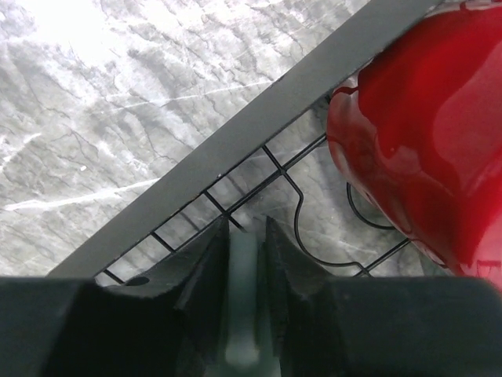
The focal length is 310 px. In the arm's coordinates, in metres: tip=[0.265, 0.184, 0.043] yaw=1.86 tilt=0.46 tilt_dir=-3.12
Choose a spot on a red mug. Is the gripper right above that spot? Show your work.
Red mug: at (416, 126)
Spot straight below the gripper: (245, 225)
Offset right in the image ≈ 0.046 m
Offset up in the image ≈ 0.058 m
Image right, in the arm's axes = (cos(yaw), sin(yaw)) = (cos(1.86), sin(1.86)) = (-0.285, 0.958)
Image up, in the arm's axes = (-sin(yaw), cos(yaw)) = (-0.958, -0.285)
Move = offset right × image right + offset up × image up = 0.046 × (-0.285, 0.958) + 0.058 × (-0.958, -0.285) = (-0.069, 0.028) m
New position = tip + move = (0.265, 0.184) + (-0.069, 0.028) = (0.196, 0.212) m
Distance to move = √((-0.069)² + 0.028²) = 0.074 m
Lined up (within 0.02 m)? 0.074 ≥ 0.02, so no
